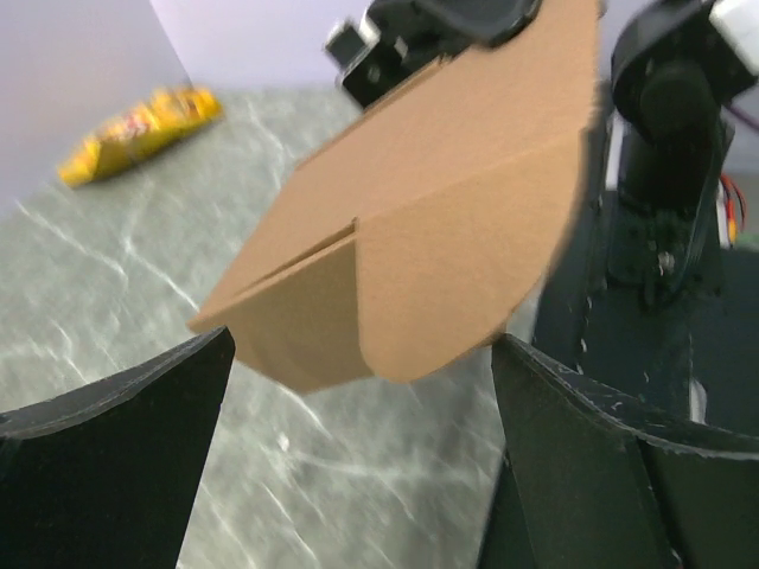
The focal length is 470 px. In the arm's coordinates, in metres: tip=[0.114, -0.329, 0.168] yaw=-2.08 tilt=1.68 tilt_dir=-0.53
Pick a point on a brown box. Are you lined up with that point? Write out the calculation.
Brown box: at (401, 243)
Spot straight below the gripper: (359, 342)
Offset right in the image ≈ 0.021 m
Offset up in the image ≈ -0.009 m (as if seen from straight overhead; perspective puts the point's pixel above the landing spot)
Image right, in the arm's axes = (cos(yaw), sin(yaw)) = (cos(-2.08), sin(-2.08)) = (-0.487, -0.873)
Image up, in the arm's axes = (-sin(yaw), cos(yaw)) = (0.873, -0.487)
Move = offset right * image right + offset up * image up = 0.021 * (-0.487, -0.873) + (-0.009) * (0.873, -0.487) = (-0.018, -0.014) m
New position = tip + move = (0.114, -0.329) + (-0.018, -0.014) = (0.096, -0.343) m
Length of the move = sqrt((-0.018)^2 + (-0.014)^2) = 0.023 m
Lined up (within 0.02 m)? 0.023 >= 0.02, so no
